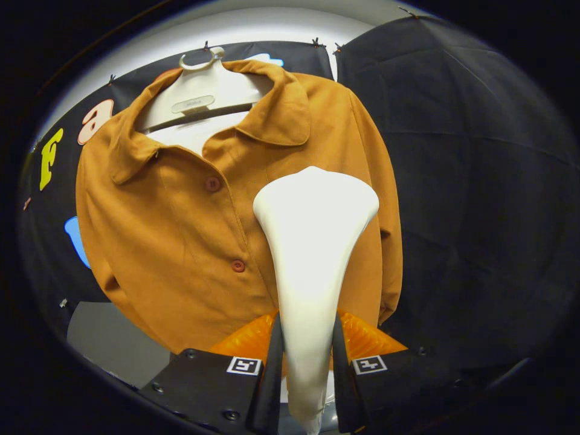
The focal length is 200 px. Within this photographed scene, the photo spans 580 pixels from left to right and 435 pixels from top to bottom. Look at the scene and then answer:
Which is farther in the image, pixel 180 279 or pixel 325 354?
pixel 180 279

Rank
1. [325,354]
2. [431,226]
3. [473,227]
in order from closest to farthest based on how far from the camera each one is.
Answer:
[325,354] → [473,227] → [431,226]

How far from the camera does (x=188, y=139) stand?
17.0cm

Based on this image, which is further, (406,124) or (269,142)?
(406,124)

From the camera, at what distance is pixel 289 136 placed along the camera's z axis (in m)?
0.18

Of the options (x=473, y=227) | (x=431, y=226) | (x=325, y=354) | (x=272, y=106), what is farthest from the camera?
(x=431, y=226)

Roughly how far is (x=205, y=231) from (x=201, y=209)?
0.078ft

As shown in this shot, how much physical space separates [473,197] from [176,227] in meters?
0.65

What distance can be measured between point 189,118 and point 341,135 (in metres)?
0.17

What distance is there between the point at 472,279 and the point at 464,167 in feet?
1.24

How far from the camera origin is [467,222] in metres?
0.39

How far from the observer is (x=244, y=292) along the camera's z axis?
18.9cm

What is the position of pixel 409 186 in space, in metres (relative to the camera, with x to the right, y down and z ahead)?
(0.403, -0.127, 0.577)

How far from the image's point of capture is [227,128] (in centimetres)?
16.2

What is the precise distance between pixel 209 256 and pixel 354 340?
155 mm

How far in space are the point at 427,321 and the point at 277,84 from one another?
0.83 meters

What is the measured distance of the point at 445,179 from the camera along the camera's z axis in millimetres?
450

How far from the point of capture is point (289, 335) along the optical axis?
0.10 metres

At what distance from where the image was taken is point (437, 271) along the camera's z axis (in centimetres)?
47.8

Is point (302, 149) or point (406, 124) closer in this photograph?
point (302, 149)

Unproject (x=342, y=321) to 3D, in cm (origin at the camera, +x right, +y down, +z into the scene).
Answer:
(3.4, 7.9, 11.1)

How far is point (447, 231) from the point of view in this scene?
1.492 ft

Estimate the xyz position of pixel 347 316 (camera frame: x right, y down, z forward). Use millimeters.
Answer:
(38, 78, 116)
